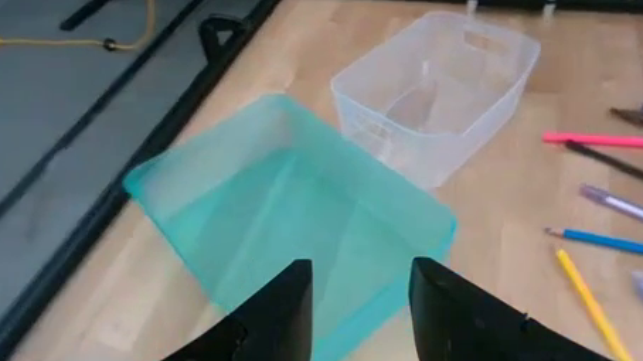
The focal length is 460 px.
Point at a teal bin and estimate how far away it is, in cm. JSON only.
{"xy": [265, 196], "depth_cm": 48.2}
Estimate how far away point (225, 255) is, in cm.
43.9
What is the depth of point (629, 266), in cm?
38.5
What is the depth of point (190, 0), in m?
2.854
